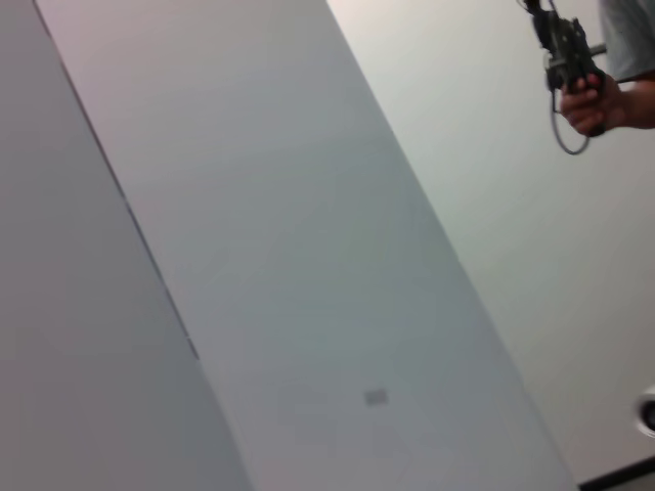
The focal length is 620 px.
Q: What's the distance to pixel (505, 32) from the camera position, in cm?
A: It's 211.1 cm away.
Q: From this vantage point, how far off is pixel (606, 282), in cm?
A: Looks like 207.4 cm.
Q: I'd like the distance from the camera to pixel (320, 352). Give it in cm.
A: Roughly 93.2 cm from the viewpoint.
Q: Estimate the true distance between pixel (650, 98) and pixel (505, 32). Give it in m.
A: It comes to 1.161 m.
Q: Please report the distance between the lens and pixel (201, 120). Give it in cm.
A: It's roughly 97.1 cm from the lens.
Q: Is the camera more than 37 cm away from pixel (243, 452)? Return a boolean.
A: true
